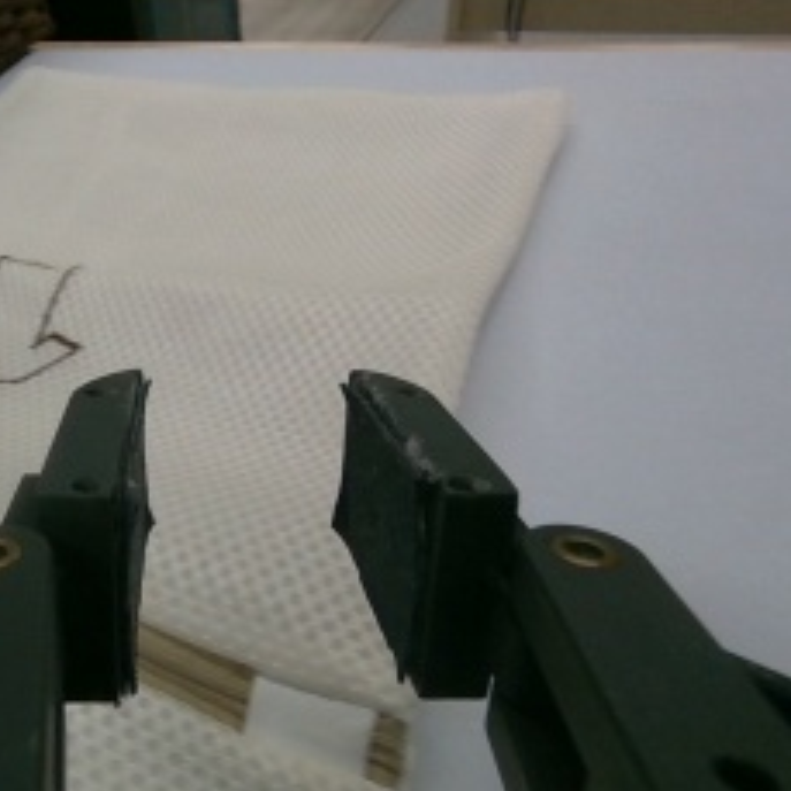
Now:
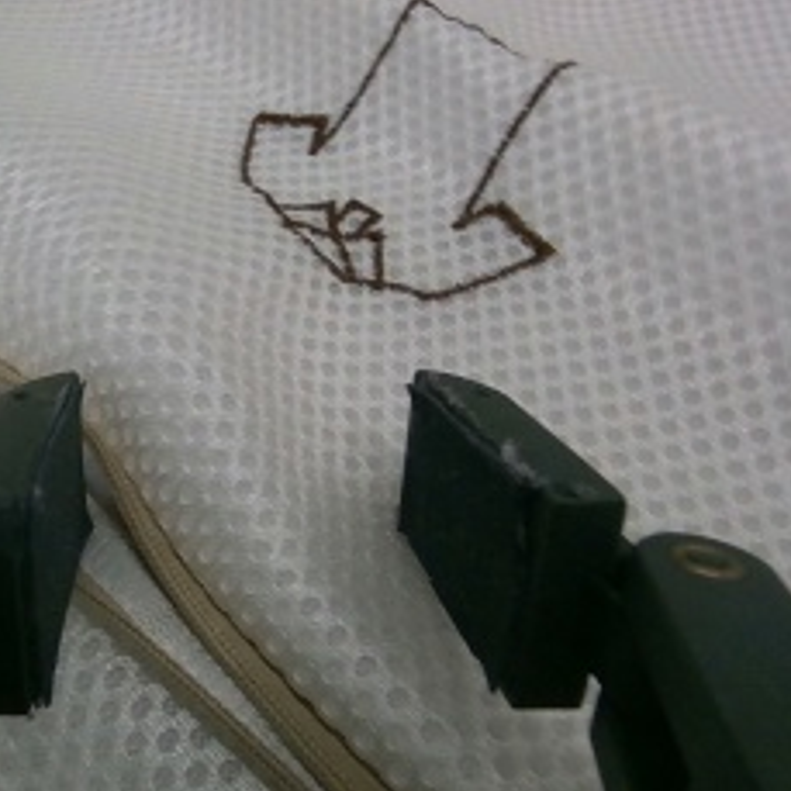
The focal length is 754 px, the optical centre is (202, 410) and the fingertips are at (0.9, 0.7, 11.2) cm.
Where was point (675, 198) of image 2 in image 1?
[140, 310]
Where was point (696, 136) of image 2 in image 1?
[146, 282]
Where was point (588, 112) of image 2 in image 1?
[87, 285]
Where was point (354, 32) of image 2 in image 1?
out of view
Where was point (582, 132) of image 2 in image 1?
[85, 294]
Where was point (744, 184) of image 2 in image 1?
[174, 297]
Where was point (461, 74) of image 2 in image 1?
[26, 283]
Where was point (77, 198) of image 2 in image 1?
out of view
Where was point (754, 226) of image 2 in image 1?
[181, 313]
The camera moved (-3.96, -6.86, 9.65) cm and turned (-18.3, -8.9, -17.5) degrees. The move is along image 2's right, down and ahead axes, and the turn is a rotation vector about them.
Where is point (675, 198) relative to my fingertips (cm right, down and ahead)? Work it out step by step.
Same point in image 1: (140, 310)
Lens distortion: small
With the camera's turn undone = (140, 310) rotated by (18.3, 8.9, 17.5) degrees = (332, 50)
Shift in x = 332 - 675 = -343 px
Pixels from centre = 332 - 202 = 130 px
Depth = (focal length * move right - pixels from centre * move ahead) / shift = (754 * (-3.96) - 130 * 9.65) / (-343) = (-2985.84 - 1254.5) / (-343) = -4240.34 / (-343) = 12.4 cm
Right of the camera = (x - centre x) * depth / focal length = (675 - 202) * 12.4 / 754 = 7.8 cm
Down from the camera = (y - centre y) * depth / focal length = (198 - 410) * 12.4 / 754 = -3.5 cm
Offset = (right, down, depth) - fingertips = (7.8, -3.5, 12.4) - (0.9, 0.7, 11.2) = (6.9, -4.2, 1.2) cm
Is that point where the fingertips would close? no
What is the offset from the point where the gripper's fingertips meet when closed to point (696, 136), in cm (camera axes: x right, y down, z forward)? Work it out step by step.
Same point in image 1: (146, 282)
Lens distortion: small
With the camera's turn undone = (146, 282) rotated by (18.3, 8.9, 17.5) degrees = (349, 19)
Shift in x = 349 - 696 = -347 px
Pixels from centre = 349 - 202 = 147 px
Depth = (focal length * move right - pixels from centre * move ahead) / shift = (754 * (-3.96) - 147 * 9.65) / (-347) = (-2985.84 - 1418.55) / (-347) = -4404.39 / (-347) = 12.7 cm
Right of the camera = (x - centre x) * depth / focal length = (696 - 202) * 12.7 / 754 = 8.3 cm
Down from the camera = (y - centre y) * depth / focal length = (136 - 410) * 12.7 / 754 = -4.6 cm
Offset = (right, down, depth) - fingertips = (8.3, -4.6, 12.7) - (0.9, 0.7, 11.2) = (7.4, -5.3, 1.5) cm
Is that point where the fingertips would close? no
